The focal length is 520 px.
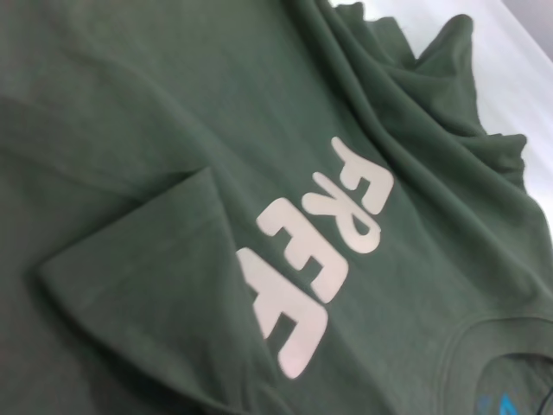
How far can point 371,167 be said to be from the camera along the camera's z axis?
32.0 cm

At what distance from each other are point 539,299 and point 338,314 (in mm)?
166

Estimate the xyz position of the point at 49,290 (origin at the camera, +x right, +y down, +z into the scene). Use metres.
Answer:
(-0.073, 0.026, 0.176)

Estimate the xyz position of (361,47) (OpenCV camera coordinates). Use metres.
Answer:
(0.058, -0.104, 0.337)

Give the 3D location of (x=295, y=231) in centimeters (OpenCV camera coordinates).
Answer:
(1.2, 1.0, 25.8)

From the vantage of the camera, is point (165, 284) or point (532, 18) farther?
point (532, 18)

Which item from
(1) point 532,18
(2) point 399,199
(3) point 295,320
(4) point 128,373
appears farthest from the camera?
(1) point 532,18

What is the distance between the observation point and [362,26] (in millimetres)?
365

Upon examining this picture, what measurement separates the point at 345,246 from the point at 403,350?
0.190ft

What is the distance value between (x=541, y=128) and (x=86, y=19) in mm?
448

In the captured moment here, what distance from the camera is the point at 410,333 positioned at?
268mm

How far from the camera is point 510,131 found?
47.7 centimetres

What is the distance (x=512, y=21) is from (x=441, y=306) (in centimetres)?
49.2

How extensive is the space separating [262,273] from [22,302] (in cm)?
9.9

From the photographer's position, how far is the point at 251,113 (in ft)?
0.93

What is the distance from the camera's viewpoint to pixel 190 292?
8.03 inches

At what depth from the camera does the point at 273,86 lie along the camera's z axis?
12.02 inches

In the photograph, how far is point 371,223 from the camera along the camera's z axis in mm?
293

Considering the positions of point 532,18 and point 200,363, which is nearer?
point 200,363

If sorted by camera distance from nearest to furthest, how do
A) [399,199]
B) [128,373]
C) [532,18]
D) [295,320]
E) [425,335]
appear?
1. [128,373]
2. [295,320]
3. [425,335]
4. [399,199]
5. [532,18]

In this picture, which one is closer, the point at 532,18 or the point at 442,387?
the point at 442,387

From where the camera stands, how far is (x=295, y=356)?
220 millimetres

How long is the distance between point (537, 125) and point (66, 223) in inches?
18.91
